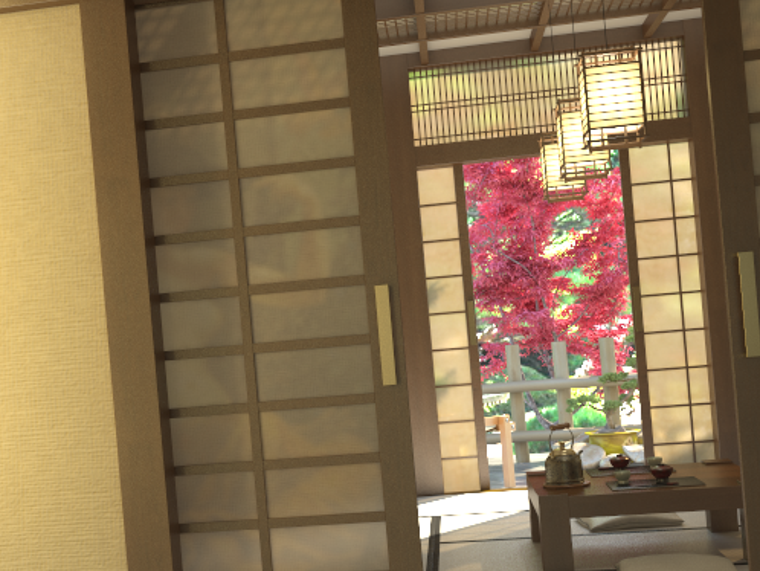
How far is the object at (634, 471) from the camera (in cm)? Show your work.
Endpoints: (584, 471), (674, 471)
True span: about 44.9 cm
Span in the image = 674 - 584 = 90 px
Focal length: about 1350 px
Distance from the camera = focal length * true span / span in the image = 1350 * 44.9 / 90 = 673.5 cm
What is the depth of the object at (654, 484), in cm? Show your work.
Endpoints: (606, 484), (703, 482)
True span: about 44.6 cm
Span in the image = sqrt((703 - 606)^2 + (484 - 482)^2) = 97 px
Distance from the camera = focal length * true span / span in the image = 1350 * 44.6 / 97 = 620.7 cm
